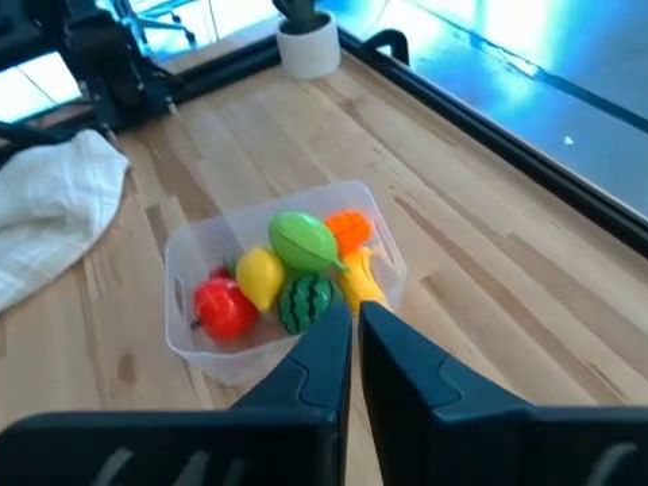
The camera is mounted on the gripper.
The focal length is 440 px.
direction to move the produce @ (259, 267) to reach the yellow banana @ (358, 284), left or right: right
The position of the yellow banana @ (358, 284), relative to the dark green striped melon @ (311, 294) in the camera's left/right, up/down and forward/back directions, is 4cm to the right, 1cm up and 2cm forward.
